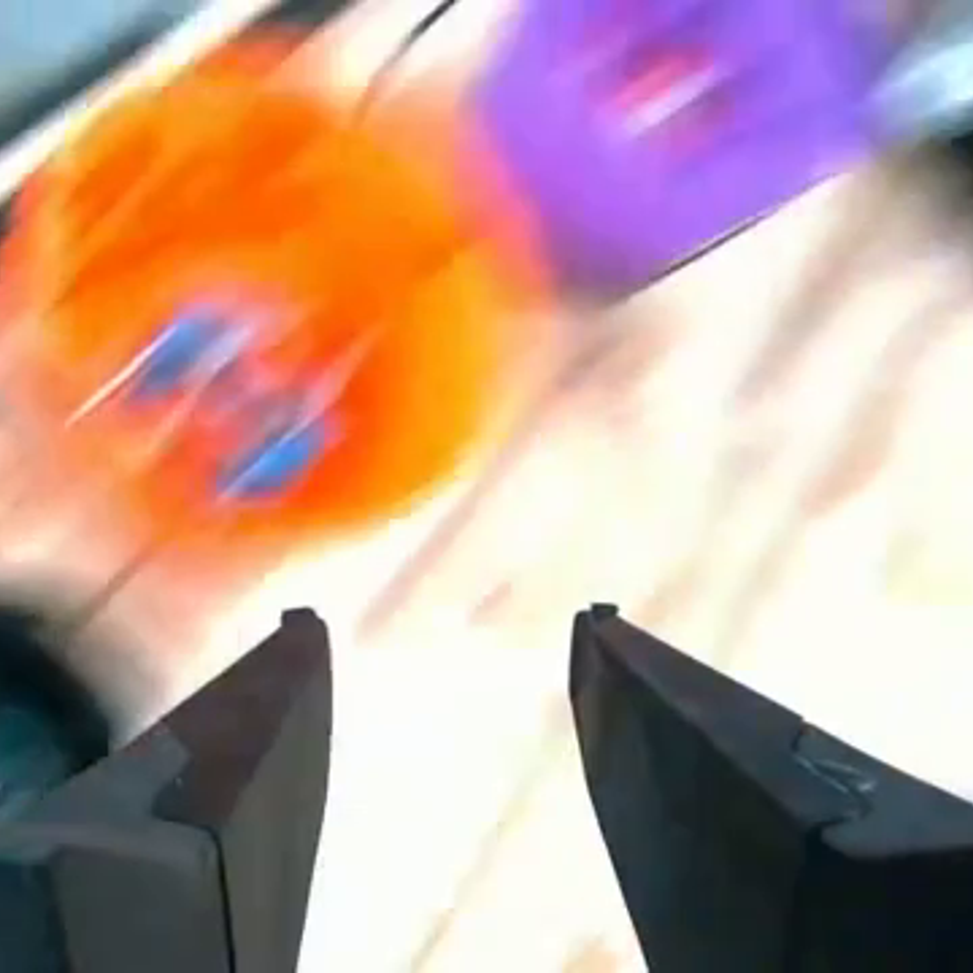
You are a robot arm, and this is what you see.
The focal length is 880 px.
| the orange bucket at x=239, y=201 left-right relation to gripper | left |
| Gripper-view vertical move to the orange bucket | up |
